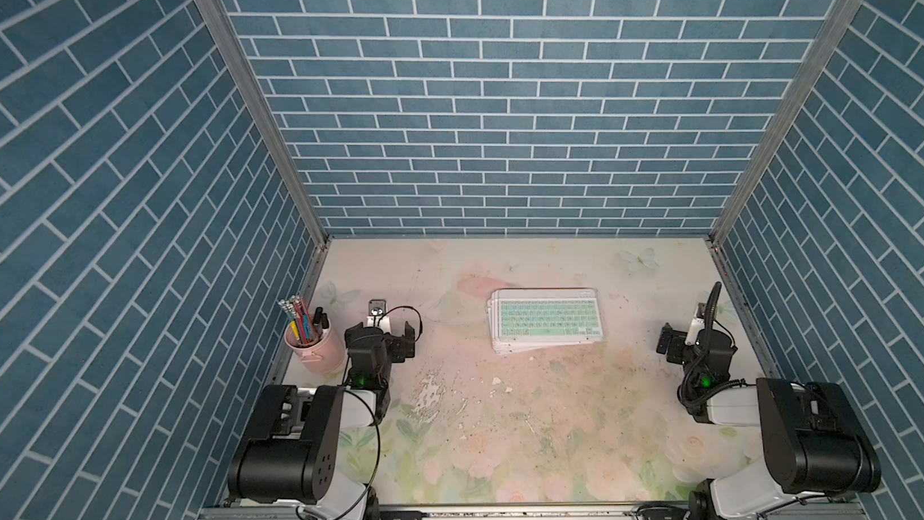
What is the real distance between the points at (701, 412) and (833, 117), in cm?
65.9
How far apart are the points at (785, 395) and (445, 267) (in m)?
0.847
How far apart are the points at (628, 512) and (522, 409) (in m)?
0.276
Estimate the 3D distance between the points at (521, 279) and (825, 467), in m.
0.776
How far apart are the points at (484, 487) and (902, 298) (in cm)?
80.4
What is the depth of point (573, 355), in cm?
99.1
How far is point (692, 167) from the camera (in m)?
1.091
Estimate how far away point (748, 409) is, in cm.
59.2
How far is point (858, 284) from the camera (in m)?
0.784
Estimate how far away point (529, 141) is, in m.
1.026
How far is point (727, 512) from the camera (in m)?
0.625
